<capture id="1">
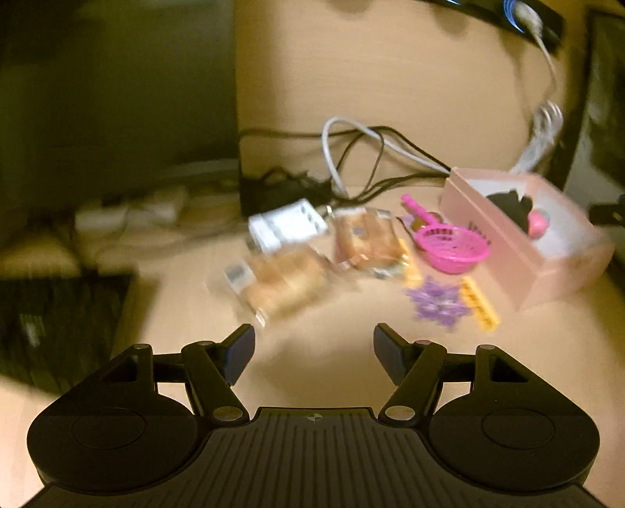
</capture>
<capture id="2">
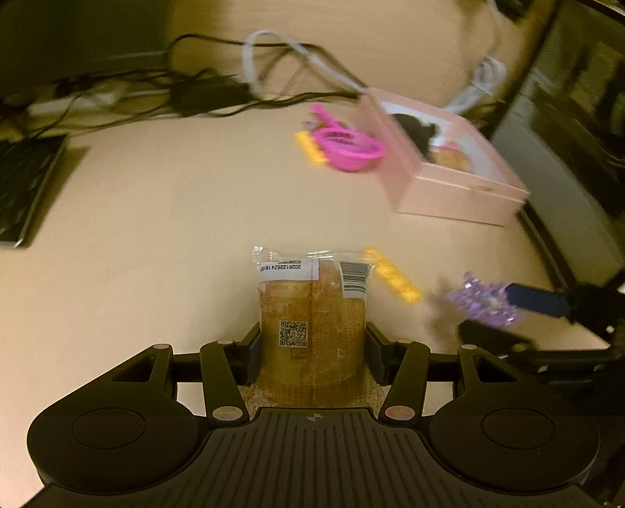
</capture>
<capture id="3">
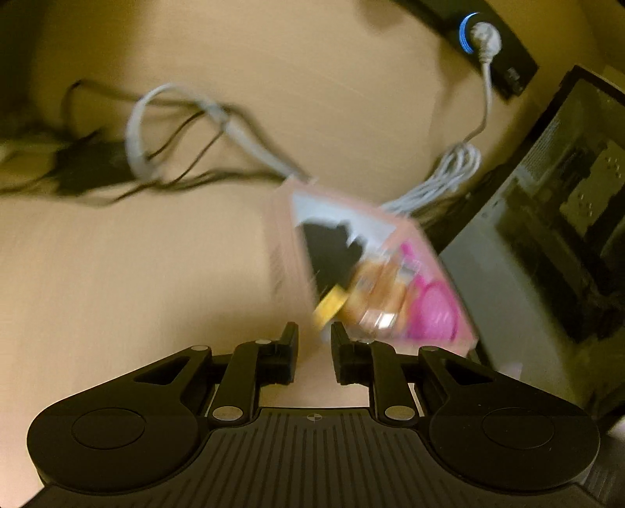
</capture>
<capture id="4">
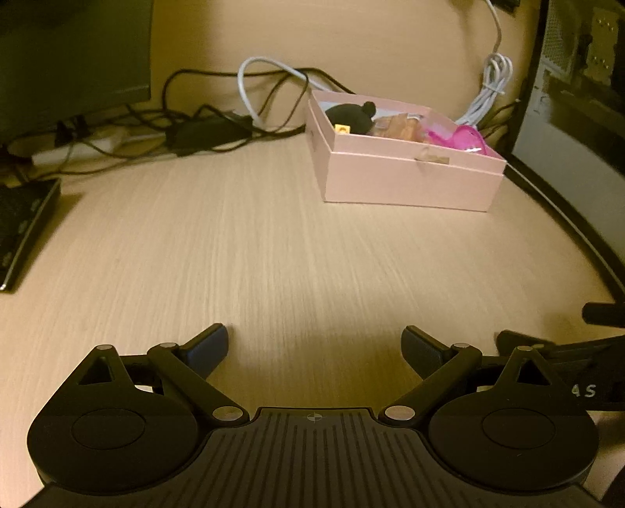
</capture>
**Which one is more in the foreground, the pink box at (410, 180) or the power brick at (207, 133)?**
The pink box is nearer the lens.

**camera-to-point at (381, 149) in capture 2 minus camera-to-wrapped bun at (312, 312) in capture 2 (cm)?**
Close to 17.6 centimetres.

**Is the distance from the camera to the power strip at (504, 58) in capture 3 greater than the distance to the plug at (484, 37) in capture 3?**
yep

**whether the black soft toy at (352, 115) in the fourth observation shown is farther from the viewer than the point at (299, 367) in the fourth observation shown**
yep

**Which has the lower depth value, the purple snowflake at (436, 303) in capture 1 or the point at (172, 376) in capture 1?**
The point at (172, 376) in capture 1 is in front.

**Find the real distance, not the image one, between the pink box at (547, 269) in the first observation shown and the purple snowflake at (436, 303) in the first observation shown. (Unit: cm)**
I'd say 11.3 centimetres.

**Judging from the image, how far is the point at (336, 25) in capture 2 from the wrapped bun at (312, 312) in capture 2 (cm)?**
Approximately 41.5 centimetres.

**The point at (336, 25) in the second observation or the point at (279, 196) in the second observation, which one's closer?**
The point at (279, 196) in the second observation, I think.

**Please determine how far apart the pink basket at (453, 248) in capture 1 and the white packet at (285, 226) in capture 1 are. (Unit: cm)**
Roughly 17.1 centimetres.

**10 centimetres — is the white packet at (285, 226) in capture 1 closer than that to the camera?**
nope

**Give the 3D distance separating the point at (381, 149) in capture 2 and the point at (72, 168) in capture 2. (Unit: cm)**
My estimate is 35.0 centimetres.

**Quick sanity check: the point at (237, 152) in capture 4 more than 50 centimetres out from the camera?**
nope

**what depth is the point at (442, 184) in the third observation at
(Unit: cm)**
About 38.7 centimetres from the camera.

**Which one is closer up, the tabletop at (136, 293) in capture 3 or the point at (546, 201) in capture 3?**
Should be the tabletop at (136, 293) in capture 3.

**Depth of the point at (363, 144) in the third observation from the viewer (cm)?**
Depth: 36.7 centimetres.

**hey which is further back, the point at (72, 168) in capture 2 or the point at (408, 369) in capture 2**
That's the point at (72, 168) in capture 2.

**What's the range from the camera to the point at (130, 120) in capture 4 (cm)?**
Maybe 33.9 centimetres.

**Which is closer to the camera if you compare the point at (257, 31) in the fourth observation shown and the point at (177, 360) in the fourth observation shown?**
It's the point at (177, 360) in the fourth observation shown.

